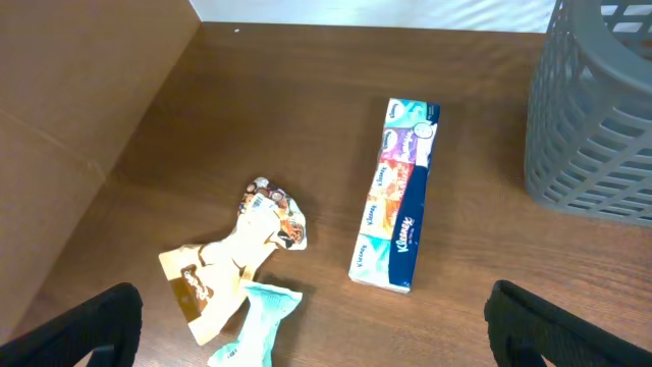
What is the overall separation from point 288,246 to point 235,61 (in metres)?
0.431

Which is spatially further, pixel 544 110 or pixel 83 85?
pixel 83 85

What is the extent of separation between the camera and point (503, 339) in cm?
8.4

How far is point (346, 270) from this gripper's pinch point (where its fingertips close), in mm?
368

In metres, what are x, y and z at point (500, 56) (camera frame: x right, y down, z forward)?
(0.294, -0.216, 0.556)

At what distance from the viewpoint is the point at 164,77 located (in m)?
0.707

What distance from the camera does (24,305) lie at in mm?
526

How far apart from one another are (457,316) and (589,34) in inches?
12.63

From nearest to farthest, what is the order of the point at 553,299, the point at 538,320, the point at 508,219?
the point at 538,320, the point at 553,299, the point at 508,219

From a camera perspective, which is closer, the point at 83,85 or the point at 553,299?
the point at 553,299

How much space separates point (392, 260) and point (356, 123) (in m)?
0.254

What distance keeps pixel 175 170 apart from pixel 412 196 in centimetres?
41.8

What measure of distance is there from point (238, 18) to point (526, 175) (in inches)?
26.00

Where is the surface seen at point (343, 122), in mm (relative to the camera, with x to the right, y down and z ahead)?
(28, -104, 561)

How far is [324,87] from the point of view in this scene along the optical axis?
1.989 feet

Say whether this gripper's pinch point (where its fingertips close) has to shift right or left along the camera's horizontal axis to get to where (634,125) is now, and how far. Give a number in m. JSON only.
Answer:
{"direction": "right", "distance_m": 0.212}

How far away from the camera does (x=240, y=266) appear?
46.6cm

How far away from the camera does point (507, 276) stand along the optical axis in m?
0.408

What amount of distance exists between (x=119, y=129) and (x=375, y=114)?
48.2 centimetres

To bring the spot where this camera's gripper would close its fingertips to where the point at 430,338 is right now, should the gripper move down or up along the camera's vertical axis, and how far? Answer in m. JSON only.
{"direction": "down", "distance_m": 0.152}

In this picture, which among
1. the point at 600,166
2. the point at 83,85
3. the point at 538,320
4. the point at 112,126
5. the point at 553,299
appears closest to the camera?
the point at 538,320

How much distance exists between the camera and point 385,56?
1.996 ft

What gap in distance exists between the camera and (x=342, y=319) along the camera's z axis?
0.426 metres

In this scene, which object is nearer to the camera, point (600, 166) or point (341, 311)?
point (600, 166)

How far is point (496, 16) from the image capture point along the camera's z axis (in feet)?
1.839

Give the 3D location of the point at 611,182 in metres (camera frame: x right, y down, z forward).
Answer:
(0.268, -0.001, 0.309)

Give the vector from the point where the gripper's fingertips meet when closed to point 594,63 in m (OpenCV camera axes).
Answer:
(0.165, -0.108, 0.106)
